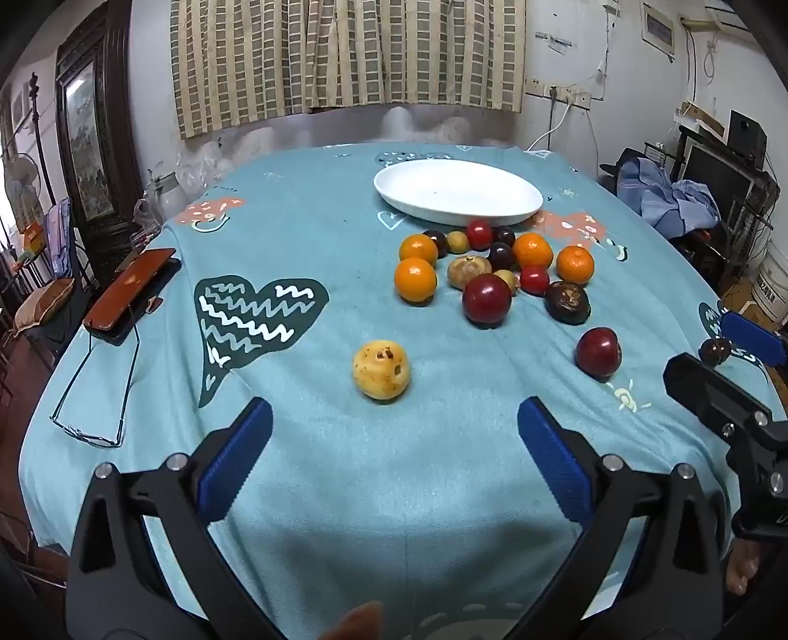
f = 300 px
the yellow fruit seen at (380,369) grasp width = 3.8 centimetres
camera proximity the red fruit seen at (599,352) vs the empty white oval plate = the red fruit
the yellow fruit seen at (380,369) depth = 18.3 centimetres
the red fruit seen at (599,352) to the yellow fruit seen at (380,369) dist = 16.1 centimetres
